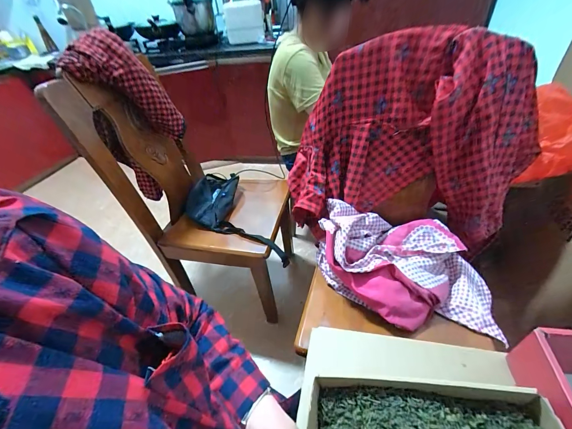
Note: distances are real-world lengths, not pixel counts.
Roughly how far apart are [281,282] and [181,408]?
118.2cm

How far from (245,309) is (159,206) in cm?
107.4

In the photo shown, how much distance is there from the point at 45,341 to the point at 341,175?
65.8 centimetres

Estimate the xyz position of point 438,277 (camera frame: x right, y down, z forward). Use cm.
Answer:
(37.1, 15.3, 64.0)

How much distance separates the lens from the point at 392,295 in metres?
0.599

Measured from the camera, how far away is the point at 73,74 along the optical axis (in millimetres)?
681

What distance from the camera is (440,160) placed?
2.061 feet

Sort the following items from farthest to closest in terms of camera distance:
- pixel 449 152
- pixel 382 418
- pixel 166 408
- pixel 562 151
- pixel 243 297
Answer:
1. pixel 243 297
2. pixel 562 151
3. pixel 449 152
4. pixel 382 418
5. pixel 166 408

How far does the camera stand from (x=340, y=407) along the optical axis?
1.199 feet

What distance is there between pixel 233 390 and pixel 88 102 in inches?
32.11

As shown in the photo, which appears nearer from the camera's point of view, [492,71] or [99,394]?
[99,394]

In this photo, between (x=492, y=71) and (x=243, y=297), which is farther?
(x=243, y=297)

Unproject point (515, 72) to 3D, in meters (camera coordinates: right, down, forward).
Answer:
(0.471, -0.292, 0.542)

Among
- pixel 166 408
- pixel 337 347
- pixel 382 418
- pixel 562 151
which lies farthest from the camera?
pixel 562 151

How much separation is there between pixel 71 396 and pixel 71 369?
0.60 inches

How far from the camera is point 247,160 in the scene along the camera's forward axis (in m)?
2.244

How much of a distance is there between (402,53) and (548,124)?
0.530 metres

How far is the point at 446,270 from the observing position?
70.1cm

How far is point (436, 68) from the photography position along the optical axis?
1.900 feet

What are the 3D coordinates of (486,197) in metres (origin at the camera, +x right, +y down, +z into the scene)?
(0.465, -0.040, 0.613)

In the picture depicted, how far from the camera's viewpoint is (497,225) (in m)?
0.686

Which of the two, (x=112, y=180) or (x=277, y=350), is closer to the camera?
(x=112, y=180)

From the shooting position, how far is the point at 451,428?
312 millimetres
